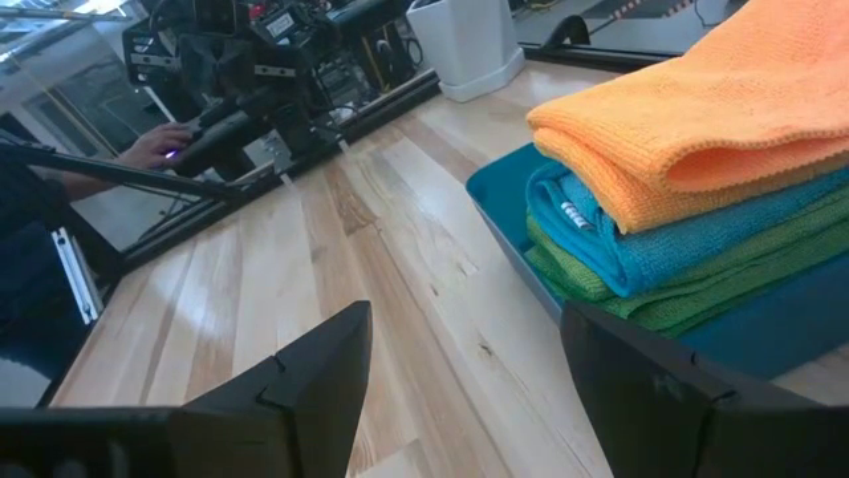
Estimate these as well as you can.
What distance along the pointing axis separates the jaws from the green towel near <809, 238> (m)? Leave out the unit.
0.060
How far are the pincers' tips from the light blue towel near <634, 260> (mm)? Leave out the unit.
91
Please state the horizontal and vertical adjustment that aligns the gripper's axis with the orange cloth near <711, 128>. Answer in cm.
right 9.4, up 4.0
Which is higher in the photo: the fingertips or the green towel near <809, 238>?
the green towel near <809, 238>
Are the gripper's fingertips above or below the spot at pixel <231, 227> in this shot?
below
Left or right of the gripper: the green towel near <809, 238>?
right
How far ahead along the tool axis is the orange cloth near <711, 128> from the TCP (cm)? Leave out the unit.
6.5
